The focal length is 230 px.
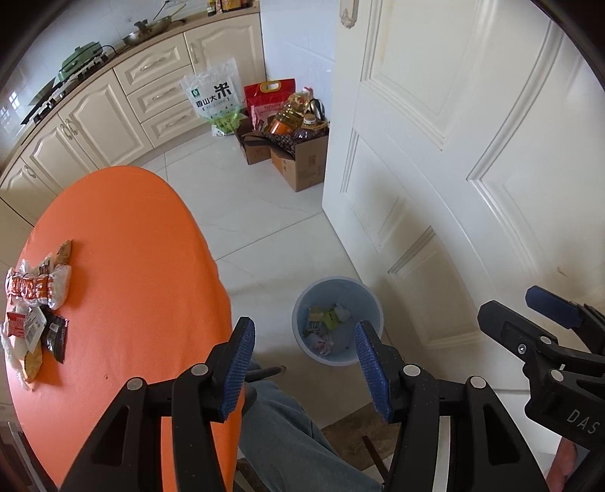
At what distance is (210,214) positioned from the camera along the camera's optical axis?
1156mm

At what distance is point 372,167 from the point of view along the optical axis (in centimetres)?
56.5

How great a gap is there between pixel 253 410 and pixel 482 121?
1.958 ft

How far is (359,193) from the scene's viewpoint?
2.324 ft

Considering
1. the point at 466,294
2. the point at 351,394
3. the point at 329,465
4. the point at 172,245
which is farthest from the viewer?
the point at 351,394

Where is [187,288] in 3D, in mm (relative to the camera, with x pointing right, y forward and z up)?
(-114, 217, -26)

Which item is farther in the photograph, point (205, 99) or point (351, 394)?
point (205, 99)

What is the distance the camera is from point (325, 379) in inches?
34.28

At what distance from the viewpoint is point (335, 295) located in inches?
34.07

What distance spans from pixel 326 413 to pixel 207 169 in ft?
4.631

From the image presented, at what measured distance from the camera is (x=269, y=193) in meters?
1.182

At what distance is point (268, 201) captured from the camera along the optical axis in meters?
1.167

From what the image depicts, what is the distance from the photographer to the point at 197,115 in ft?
3.983

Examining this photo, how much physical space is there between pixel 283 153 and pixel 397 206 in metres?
0.615

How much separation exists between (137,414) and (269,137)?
3.502ft

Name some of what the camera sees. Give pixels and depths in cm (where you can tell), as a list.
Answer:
- pale blue trash bin [340,290]: 80.5 cm
- cream cabinets [95,114]
- orange table [132,265]: 22.8 cm
- white panelled door [454,151]: 29.2 cm

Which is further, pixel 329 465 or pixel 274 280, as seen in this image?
pixel 274 280

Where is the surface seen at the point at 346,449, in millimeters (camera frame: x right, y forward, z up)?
(183, 751, -767)
